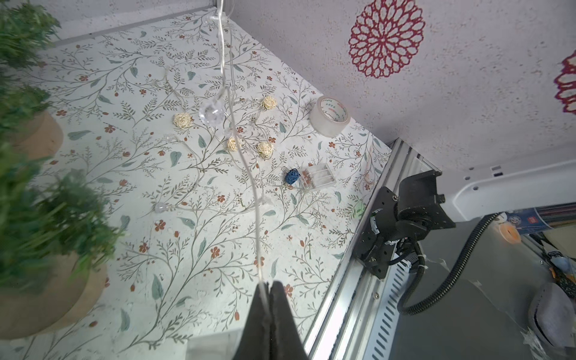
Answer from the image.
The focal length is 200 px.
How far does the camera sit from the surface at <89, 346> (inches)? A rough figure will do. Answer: About 9 in
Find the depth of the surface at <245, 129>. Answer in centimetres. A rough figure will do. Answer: About 45 cm
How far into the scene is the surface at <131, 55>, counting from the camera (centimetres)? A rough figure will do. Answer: About 45 cm
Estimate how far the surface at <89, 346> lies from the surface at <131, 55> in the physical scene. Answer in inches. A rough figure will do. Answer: About 20 in
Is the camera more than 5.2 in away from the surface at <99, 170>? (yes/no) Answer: Yes
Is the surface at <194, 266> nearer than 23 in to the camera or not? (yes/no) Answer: Yes
